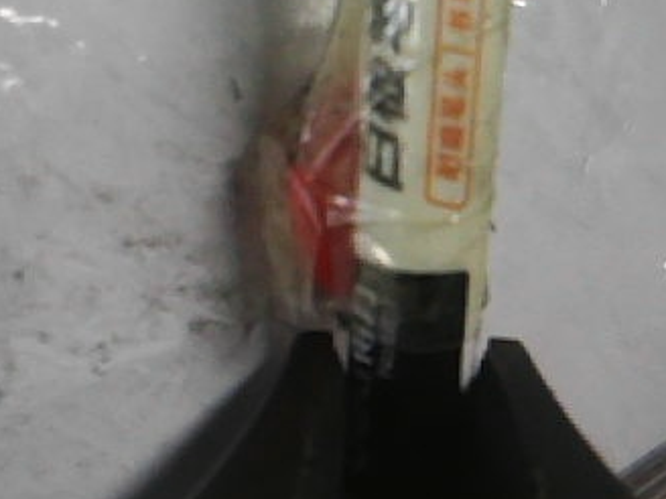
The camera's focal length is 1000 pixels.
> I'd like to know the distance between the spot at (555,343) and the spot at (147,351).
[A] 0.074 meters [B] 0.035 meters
A
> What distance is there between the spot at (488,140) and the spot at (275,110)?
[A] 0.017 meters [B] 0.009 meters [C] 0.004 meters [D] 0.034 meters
D
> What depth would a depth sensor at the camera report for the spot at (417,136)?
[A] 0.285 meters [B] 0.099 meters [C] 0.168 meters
B
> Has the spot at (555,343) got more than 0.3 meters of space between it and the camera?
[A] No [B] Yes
A
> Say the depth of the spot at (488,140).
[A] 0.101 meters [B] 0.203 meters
A
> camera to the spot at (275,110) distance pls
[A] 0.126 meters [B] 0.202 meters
A
